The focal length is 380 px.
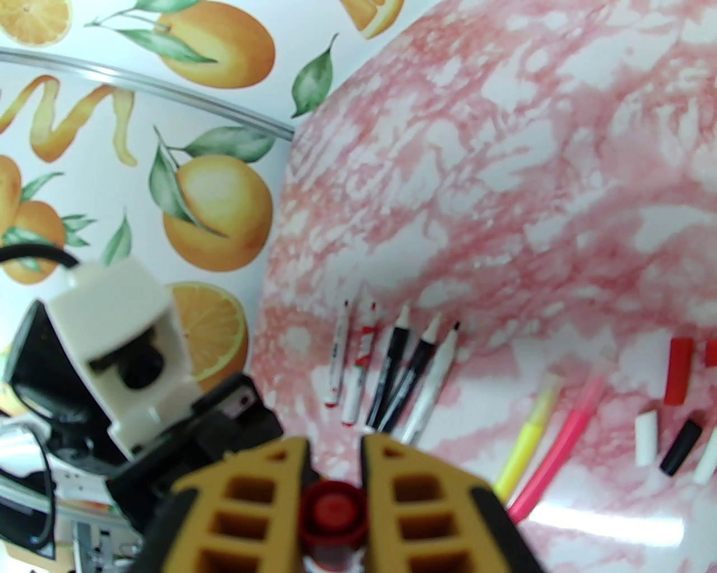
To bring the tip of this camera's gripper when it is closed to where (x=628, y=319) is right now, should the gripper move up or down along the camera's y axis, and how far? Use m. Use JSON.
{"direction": "up", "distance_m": 0.019}

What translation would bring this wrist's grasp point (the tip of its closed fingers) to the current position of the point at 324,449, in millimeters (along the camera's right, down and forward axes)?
(-18, 172, 333)

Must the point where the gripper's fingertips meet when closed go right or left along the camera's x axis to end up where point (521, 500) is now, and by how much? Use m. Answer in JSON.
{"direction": "right", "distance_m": 0.119}

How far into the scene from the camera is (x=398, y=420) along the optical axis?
0.326m

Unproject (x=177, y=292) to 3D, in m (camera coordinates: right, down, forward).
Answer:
(-0.343, 0.047, 0.751)

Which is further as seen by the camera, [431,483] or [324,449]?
[324,449]

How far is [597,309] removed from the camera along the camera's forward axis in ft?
0.636

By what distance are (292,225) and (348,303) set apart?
28.4cm

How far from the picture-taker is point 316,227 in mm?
593

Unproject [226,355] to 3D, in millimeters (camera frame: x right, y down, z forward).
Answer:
(-246, 189, 791)

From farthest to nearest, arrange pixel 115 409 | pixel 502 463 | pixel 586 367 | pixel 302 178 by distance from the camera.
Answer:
pixel 302 178 → pixel 502 463 → pixel 586 367 → pixel 115 409

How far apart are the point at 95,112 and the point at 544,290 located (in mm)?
919

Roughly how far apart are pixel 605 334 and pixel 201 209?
2.606 feet

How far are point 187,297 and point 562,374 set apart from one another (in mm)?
730

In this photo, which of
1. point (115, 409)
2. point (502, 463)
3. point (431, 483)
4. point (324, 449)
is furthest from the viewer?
point (324, 449)

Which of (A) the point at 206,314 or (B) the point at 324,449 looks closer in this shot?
(B) the point at 324,449

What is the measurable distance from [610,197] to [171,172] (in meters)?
0.816

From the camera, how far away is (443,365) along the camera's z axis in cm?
29.3

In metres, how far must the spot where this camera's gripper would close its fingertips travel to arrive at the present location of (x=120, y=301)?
0.081

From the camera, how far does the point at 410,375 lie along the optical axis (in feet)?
1.040

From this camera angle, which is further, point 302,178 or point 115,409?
point 302,178

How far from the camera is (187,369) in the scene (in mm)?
130

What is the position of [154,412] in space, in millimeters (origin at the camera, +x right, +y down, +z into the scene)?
(-81, 63, 141)

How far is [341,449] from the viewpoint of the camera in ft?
1.298

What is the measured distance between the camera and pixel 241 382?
17.9 cm

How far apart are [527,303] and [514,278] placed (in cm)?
2.4

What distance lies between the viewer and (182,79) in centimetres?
72.8
